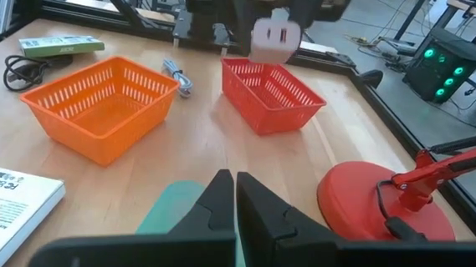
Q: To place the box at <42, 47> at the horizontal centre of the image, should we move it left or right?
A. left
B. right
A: B
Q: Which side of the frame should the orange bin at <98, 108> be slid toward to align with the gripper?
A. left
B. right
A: B
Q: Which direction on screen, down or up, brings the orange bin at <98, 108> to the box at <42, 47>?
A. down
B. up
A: B
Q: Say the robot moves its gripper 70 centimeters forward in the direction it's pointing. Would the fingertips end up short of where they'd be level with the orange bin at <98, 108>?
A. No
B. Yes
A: A
